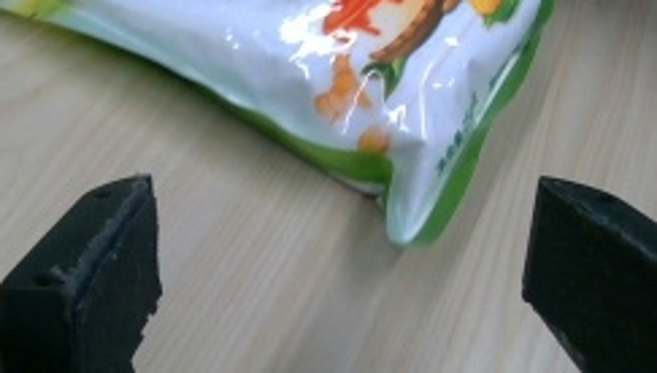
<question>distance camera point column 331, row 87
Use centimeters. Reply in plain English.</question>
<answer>18 cm or so.</answer>
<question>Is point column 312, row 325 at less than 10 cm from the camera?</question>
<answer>No</answer>
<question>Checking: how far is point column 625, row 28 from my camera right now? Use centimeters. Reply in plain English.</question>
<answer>Approximately 29 cm.</answer>
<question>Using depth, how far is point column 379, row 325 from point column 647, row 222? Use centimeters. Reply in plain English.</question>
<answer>I get 10 cm.</answer>
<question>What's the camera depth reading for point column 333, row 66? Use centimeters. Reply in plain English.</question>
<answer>It's 18 cm away.</answer>
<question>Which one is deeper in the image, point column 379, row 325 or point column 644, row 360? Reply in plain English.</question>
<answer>Point column 379, row 325.</answer>
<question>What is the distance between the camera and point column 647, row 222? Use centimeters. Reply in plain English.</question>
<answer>About 9 cm from the camera.</answer>
